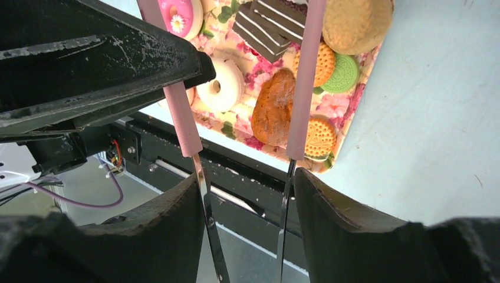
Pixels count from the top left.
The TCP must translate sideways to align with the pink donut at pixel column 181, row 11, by 8.6 cm to the left.
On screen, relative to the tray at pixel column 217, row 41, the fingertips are lower.
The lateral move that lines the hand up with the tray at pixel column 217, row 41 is 4.5 cm to the left.
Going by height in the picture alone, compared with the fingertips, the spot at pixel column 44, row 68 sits higher.
